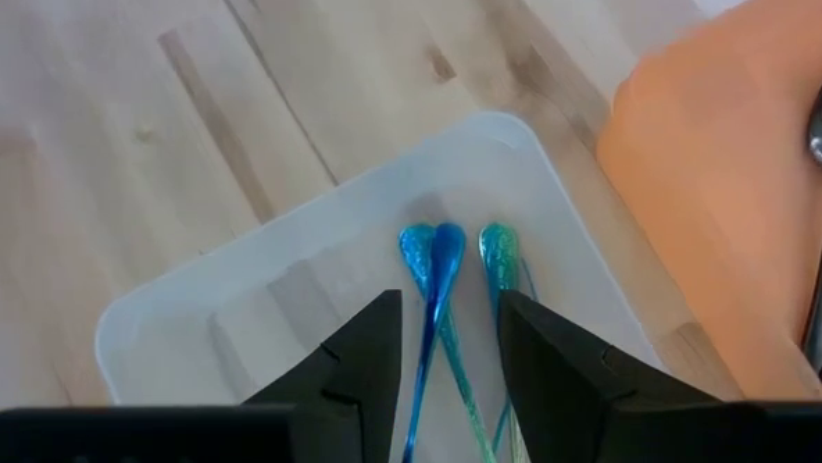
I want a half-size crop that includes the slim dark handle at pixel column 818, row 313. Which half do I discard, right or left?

left

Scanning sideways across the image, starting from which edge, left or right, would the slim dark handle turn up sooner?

right

